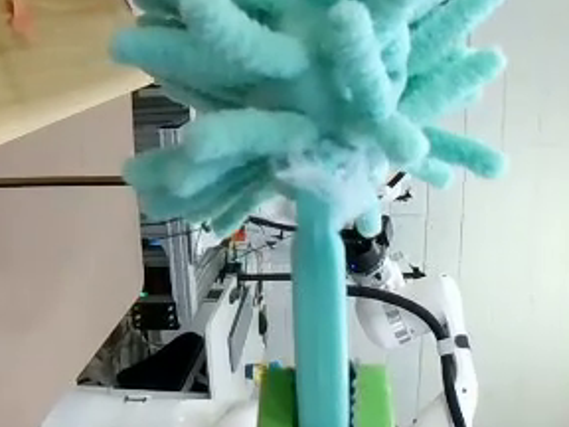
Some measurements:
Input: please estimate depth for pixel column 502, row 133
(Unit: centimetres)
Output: 355.3cm
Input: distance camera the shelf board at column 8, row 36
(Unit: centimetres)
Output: 38.7cm
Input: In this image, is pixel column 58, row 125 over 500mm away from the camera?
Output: yes
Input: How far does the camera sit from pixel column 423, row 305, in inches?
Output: 46.6in
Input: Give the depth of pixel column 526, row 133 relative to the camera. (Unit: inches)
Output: 139.1in
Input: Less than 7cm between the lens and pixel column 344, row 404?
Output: no
